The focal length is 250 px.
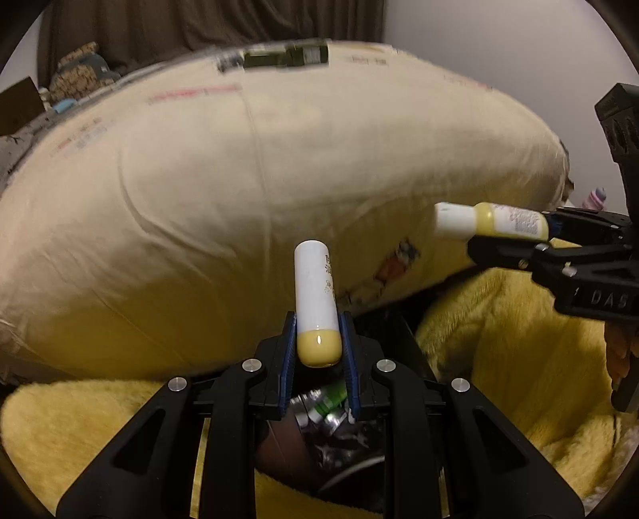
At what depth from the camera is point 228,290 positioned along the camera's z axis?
0.537ft

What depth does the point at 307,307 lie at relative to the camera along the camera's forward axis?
0.113m

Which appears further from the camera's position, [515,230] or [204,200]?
[204,200]

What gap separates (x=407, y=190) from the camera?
0.173m

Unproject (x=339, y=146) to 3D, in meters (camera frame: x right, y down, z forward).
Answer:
(0.013, -0.073, 0.150)

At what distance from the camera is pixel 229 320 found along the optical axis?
0.188 m

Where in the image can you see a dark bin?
[319, 451]

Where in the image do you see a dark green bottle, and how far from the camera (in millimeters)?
(286, 55), 256 millimeters

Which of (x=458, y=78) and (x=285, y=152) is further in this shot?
(x=458, y=78)

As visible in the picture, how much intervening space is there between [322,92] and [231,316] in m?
0.209

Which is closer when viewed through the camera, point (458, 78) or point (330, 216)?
point (330, 216)

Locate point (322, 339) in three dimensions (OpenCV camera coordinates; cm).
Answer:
(0.1, 3.5, 10.1)

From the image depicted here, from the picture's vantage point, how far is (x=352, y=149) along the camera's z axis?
0.152 metres

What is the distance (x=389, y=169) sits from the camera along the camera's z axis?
0.161 meters

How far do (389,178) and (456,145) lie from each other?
0.087m

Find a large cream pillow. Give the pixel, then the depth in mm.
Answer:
(260, 191), 138 mm

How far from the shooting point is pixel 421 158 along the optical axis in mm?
168

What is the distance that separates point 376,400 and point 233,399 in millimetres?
42

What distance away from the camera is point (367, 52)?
509 mm

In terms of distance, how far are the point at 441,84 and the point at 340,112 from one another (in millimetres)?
268
